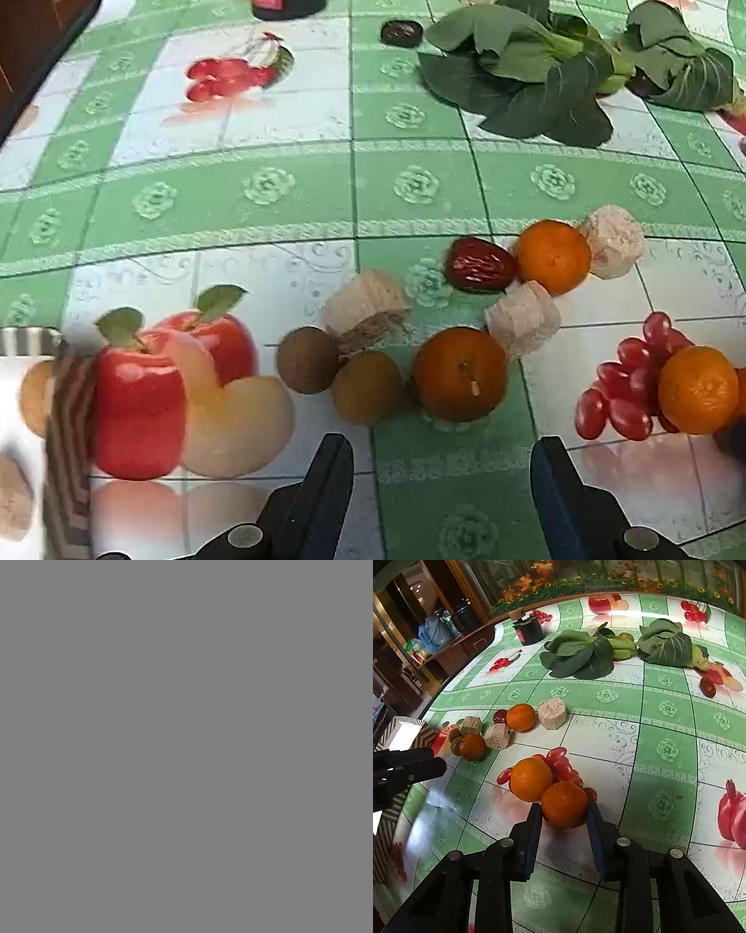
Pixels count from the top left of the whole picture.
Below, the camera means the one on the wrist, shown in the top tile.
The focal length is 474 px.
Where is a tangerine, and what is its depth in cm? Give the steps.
Position in the image: (459, 374)
Edge pixels: (412, 374), (508, 374)
Span in the image = 508 - 412 = 96 px
Physical span ≈ 3.1 cm
Depth = focal length · physical span / span in the image = 474 · 3.1 / 96 = 15.3 cm
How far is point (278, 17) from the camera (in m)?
0.262
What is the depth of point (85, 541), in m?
0.121
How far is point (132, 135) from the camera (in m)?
0.206
